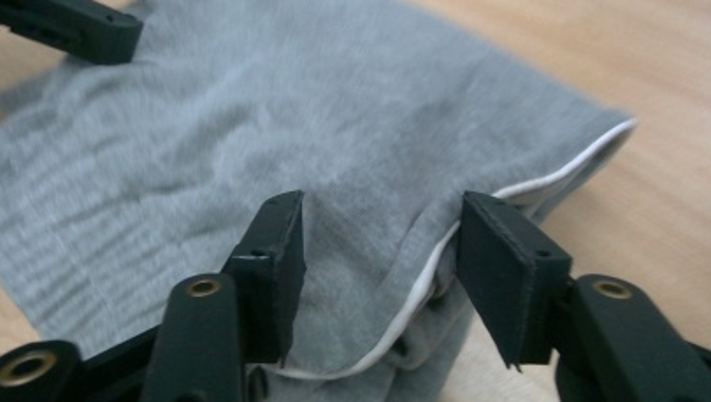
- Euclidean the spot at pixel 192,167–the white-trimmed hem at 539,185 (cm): 13
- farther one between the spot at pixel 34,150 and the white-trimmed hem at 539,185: spot at pixel 34,150
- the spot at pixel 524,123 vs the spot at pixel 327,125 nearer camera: spot at pixel 524,123
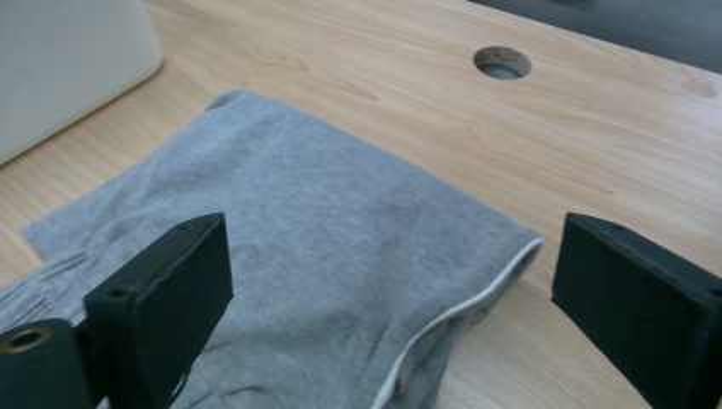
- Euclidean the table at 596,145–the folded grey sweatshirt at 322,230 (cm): 22
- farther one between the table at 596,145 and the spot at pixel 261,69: spot at pixel 261,69
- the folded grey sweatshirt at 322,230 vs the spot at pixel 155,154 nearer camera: folded grey sweatshirt at 322,230
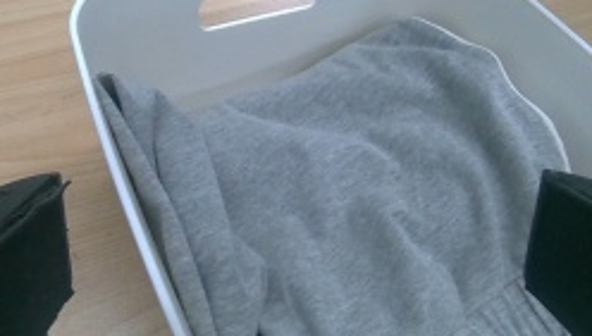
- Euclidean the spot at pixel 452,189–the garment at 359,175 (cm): 4
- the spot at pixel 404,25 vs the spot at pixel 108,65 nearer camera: spot at pixel 108,65
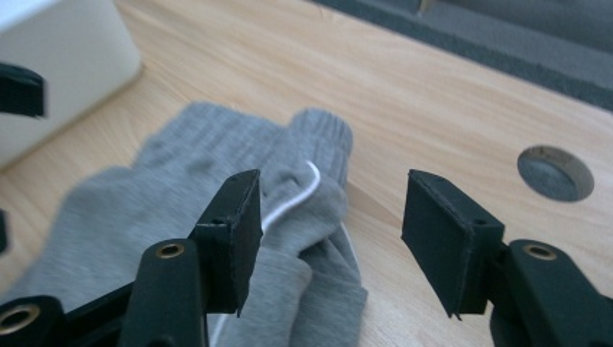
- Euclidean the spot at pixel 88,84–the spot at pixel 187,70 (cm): 9
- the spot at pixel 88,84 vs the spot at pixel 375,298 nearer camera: spot at pixel 375,298
